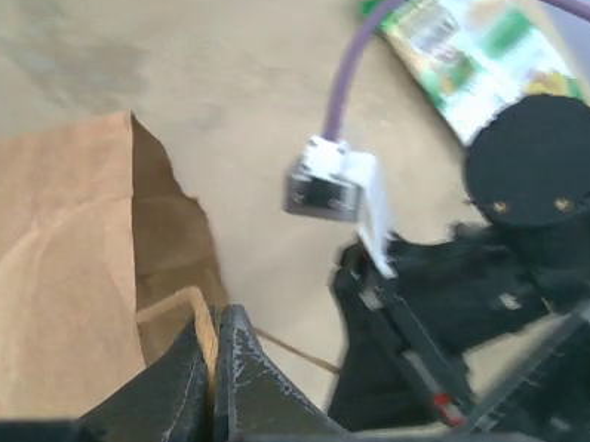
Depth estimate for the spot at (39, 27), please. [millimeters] 464 mm
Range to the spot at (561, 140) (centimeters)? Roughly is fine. 22 cm
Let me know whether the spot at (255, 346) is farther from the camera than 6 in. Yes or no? no
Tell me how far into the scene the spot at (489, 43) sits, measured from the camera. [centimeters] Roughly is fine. 63 cm
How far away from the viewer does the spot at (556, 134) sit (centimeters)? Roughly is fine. 23 cm
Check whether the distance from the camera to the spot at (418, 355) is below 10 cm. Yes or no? no
